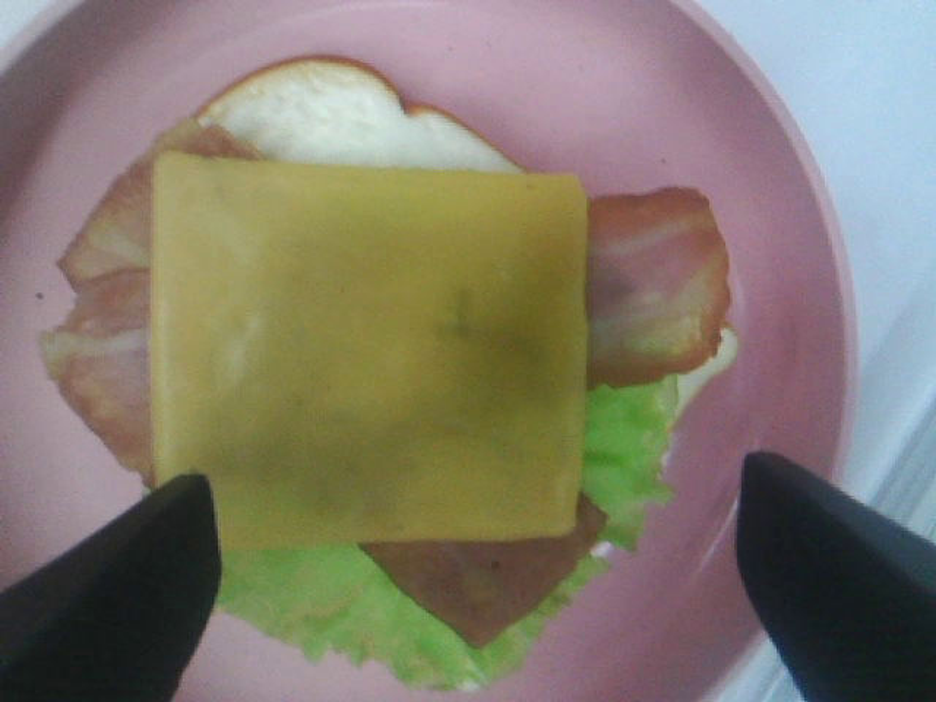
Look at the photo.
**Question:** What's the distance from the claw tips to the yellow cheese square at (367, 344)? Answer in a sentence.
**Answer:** It's 4.0 cm.

